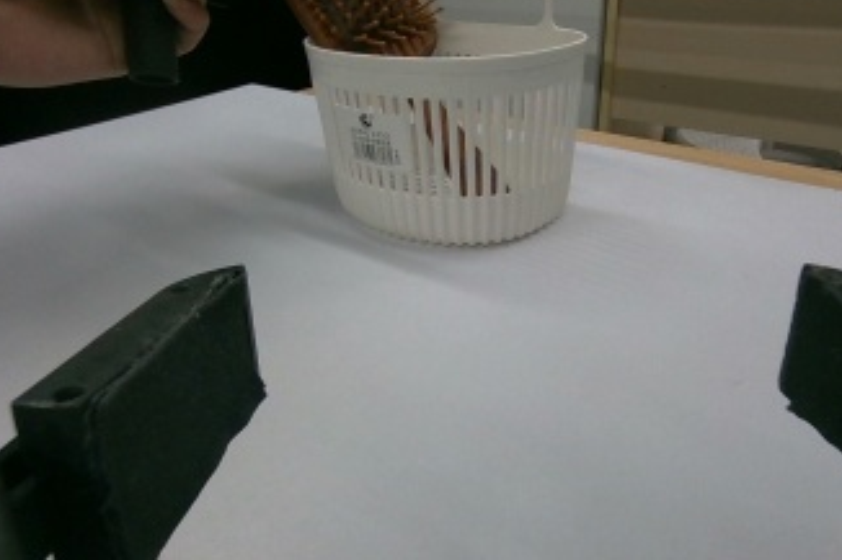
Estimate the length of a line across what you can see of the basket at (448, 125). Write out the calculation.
Physical size ≈ 15.1 cm
Edge pixels: (334, 175), (582, 61)
Size in the image = √((582 − 334)² + (175 − 61)²) = 273 px
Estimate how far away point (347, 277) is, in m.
0.284
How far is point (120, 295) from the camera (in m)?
0.275
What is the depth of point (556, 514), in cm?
16.4
